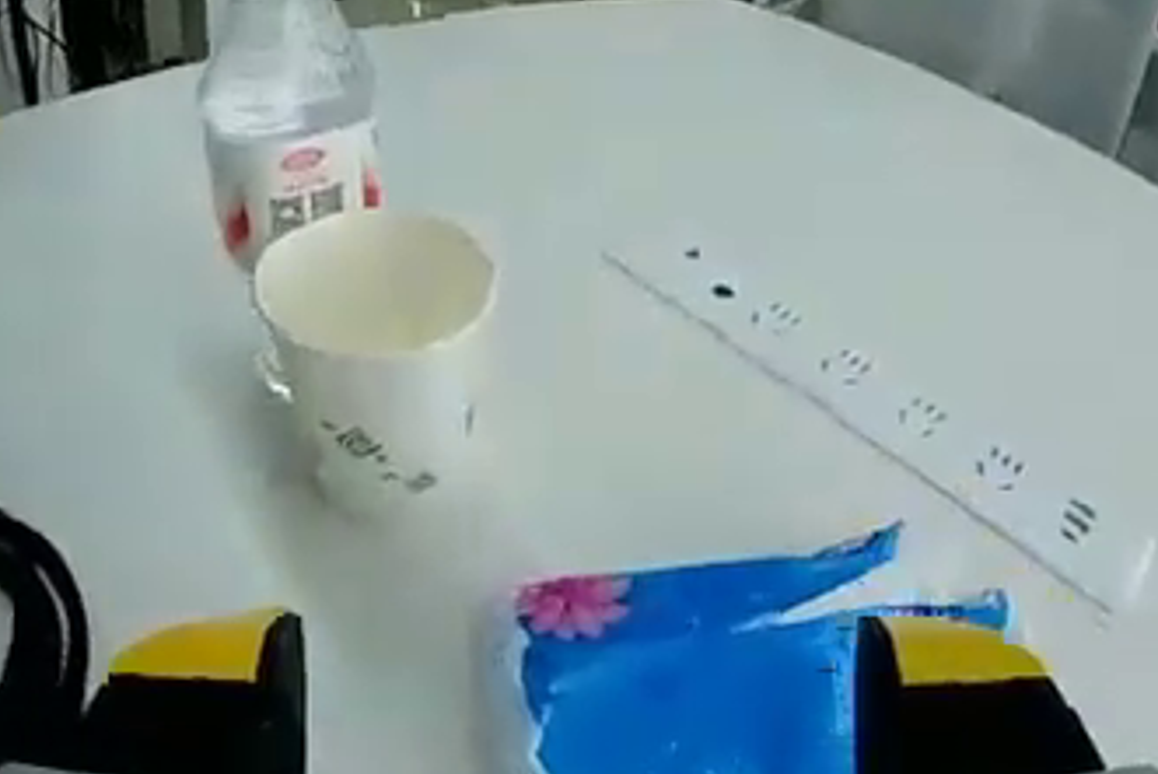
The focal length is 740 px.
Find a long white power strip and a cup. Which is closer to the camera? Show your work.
Long white power strip: pixel (1009, 481), depth ≈ 26.7 cm
Cup: pixel (372, 299), depth ≈ 21.8 cm
Comparison: 21.8 < 26.7
Closer to the camera: cup
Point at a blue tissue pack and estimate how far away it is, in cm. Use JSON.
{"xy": [683, 744], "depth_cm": 16.1}
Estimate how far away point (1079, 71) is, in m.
0.715
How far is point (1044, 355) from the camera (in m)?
0.342
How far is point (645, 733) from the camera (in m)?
0.164
